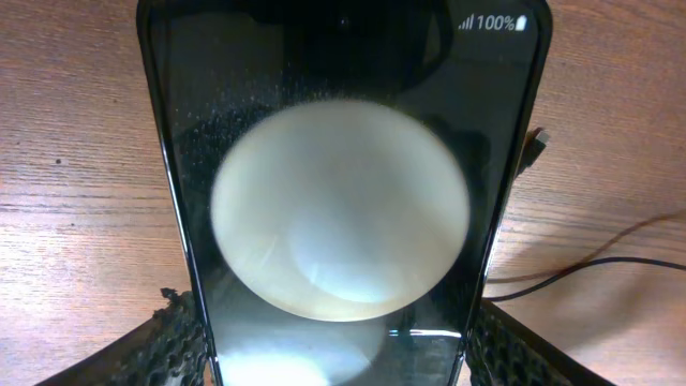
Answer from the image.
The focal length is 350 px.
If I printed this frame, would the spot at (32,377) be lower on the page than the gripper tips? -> yes
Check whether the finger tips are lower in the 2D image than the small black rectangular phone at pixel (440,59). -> yes
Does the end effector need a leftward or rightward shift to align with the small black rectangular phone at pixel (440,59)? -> right
